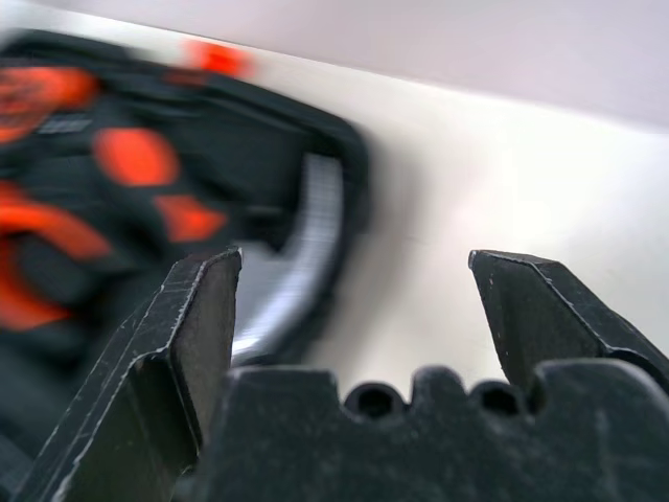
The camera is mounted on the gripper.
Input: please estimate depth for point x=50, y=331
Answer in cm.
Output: 16.9
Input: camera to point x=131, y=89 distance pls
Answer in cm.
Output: 21.1
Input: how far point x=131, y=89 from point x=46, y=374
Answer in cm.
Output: 14.1
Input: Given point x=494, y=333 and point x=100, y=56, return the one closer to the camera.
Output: point x=494, y=333
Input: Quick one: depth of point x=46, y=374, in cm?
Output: 16.0
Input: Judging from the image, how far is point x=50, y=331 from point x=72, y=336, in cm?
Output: 1.0
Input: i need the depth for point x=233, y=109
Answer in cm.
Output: 19.1
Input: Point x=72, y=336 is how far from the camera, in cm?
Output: 16.9
